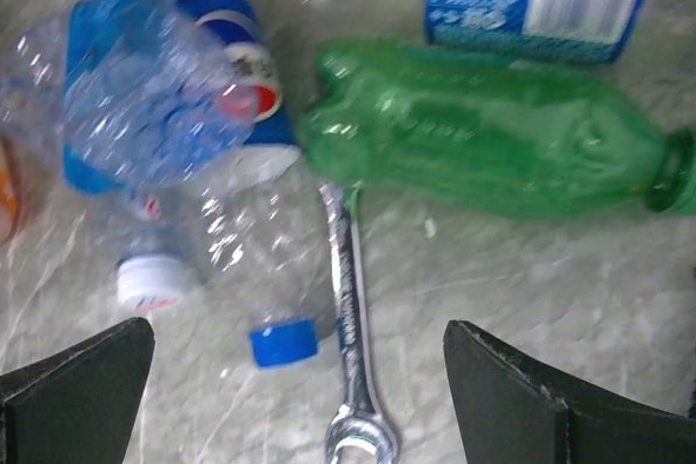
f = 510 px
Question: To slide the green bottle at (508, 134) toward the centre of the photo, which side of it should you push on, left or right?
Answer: right

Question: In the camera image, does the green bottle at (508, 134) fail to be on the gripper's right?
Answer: no

